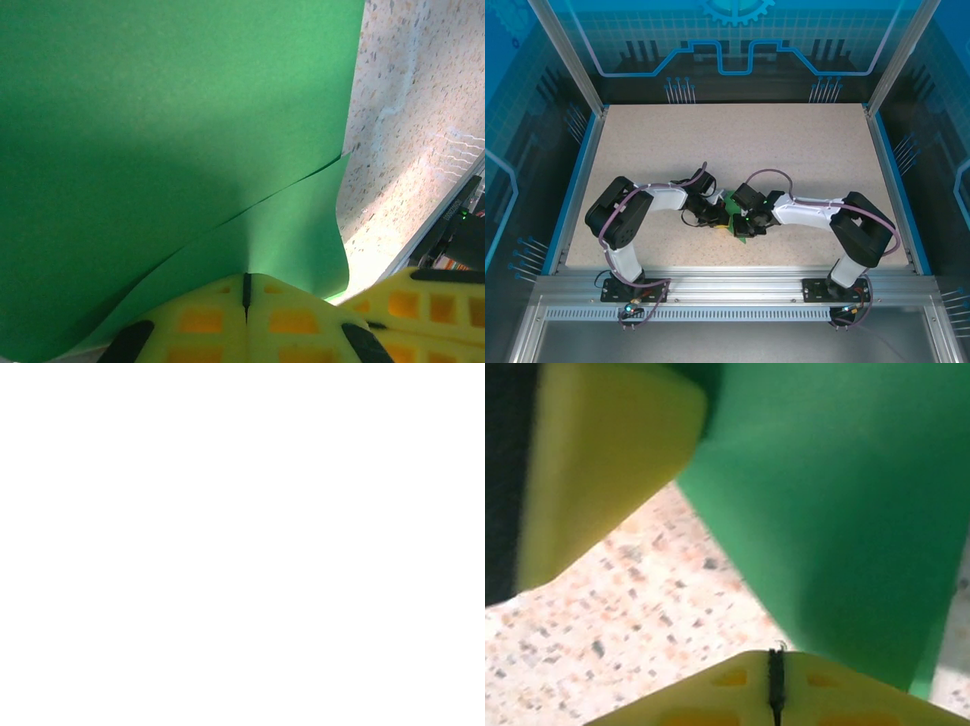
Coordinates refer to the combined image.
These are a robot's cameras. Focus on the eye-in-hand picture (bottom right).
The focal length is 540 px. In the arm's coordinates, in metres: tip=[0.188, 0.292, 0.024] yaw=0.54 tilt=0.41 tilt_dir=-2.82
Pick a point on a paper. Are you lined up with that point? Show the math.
Paper: pixel (878, 504)
Spot straight below the gripper: (809, 629)
Error right in the image ≈ 0.012 m
Error up in the image ≈ 0.030 m
Image right, in the arm's axes = (cos(yaw), sin(yaw)) = (cos(0.54), sin(0.54)) = (0.858, 0.514)
Image up, in the arm's axes = (-sin(yaw), cos(yaw)) = (-0.514, 0.858)
Move = error right × image right + error up × image up = 0.012 × (0.858, 0.514) + 0.030 × (-0.514, 0.858) = (-0.005, 0.032) m
New position = tip + move = (0.188, 0.292) + (-0.005, 0.032) = (0.183, 0.324) m
Length of the move = √((-0.005)² + 0.032²) = 0.032 m
Lined up (within 0.02 m)? 0.032 ≥ 0.02, so no
